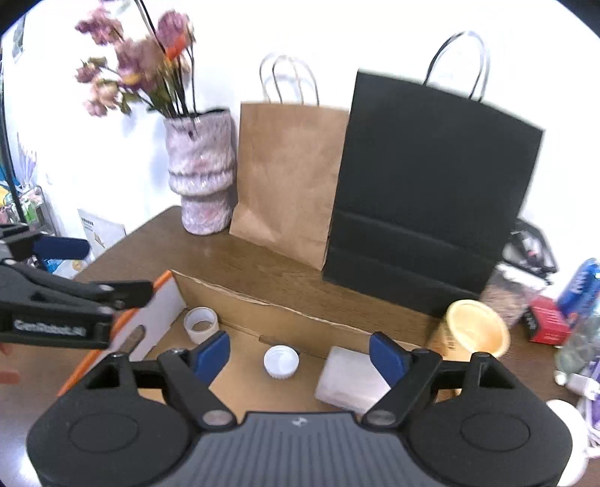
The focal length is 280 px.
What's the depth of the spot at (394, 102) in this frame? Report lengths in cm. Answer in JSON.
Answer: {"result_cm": 28.2}
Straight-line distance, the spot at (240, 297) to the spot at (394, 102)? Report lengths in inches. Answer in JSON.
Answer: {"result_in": 12.2}
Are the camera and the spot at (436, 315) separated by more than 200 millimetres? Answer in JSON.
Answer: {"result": true}
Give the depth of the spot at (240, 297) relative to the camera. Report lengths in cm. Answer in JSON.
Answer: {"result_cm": 33.8}
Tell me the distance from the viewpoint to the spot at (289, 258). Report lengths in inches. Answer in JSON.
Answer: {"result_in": 19.7}
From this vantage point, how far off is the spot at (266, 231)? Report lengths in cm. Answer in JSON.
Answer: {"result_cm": 50.2}
